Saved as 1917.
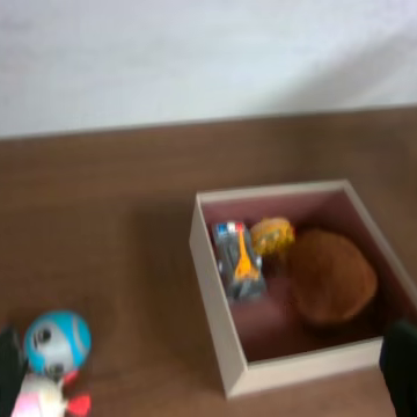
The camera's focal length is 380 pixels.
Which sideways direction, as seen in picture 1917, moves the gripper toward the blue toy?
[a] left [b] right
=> [a] left
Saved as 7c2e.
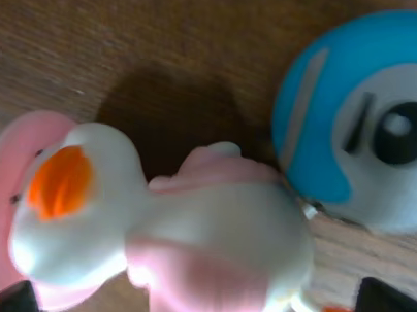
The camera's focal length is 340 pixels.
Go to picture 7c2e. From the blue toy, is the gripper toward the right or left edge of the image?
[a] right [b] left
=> [b] left
